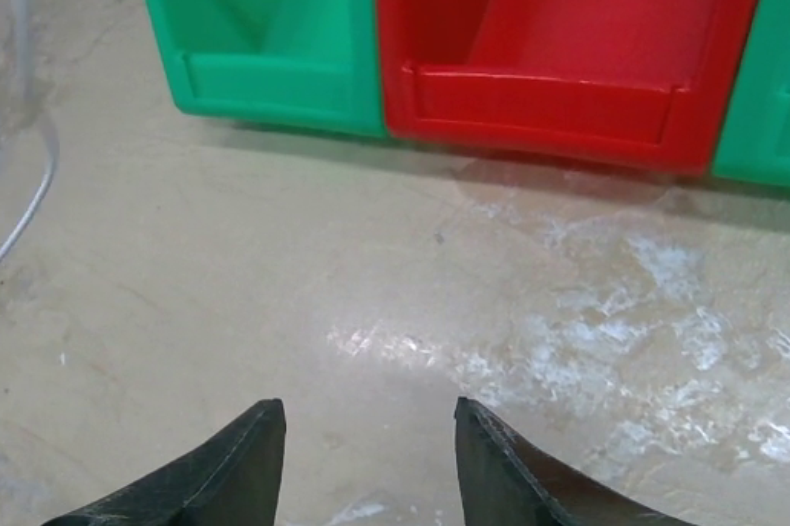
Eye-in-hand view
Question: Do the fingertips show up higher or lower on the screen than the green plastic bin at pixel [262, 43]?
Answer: Lower

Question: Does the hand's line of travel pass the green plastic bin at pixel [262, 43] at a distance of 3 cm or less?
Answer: No

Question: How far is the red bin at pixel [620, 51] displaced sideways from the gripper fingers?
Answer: Right 10.2 cm

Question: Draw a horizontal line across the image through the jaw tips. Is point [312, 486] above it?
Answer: No

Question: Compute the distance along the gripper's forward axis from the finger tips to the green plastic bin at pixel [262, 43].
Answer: 24.9 cm

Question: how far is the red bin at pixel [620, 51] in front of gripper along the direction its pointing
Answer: 16.5 cm

